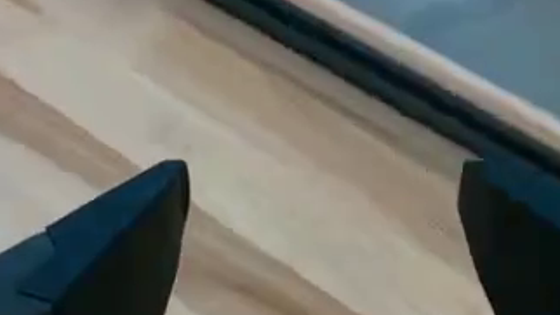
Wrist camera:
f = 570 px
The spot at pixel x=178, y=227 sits 0.103 metres from the camera.
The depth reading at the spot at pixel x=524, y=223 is 0.084 metres.
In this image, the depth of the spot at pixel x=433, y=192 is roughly 0.310 metres.
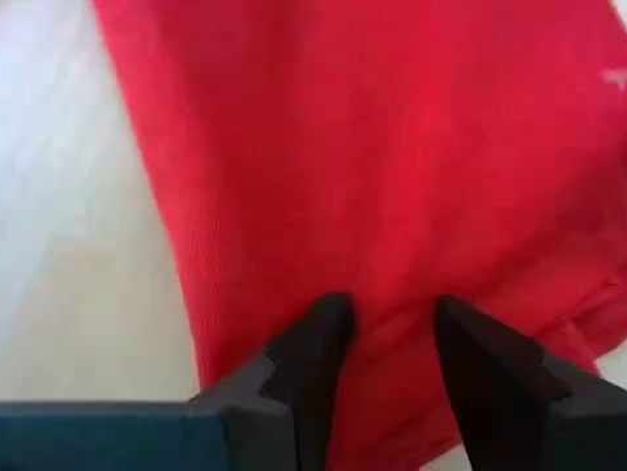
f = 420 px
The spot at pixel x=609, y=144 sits 0.118 metres from the camera.
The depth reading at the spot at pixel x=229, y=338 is 0.100 metres.
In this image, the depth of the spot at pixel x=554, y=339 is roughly 0.108 metres.
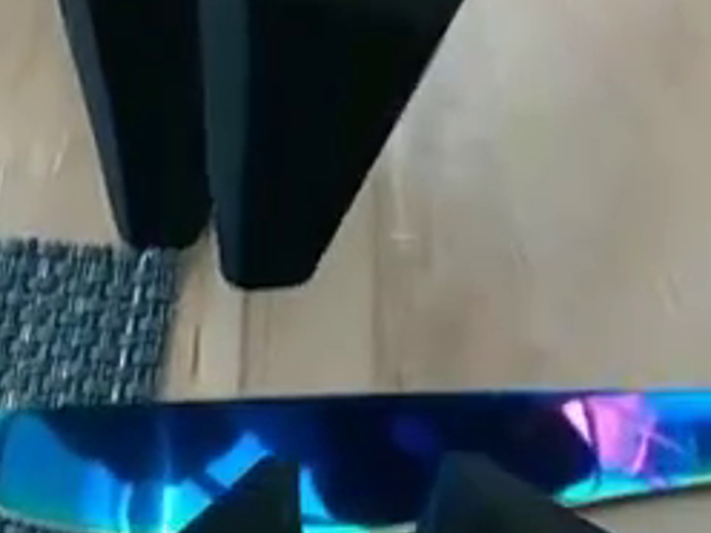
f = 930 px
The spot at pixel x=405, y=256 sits 0.137 metres from the camera.
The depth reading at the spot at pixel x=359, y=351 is 0.127 metres.
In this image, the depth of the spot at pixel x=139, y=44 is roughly 0.119 metres.
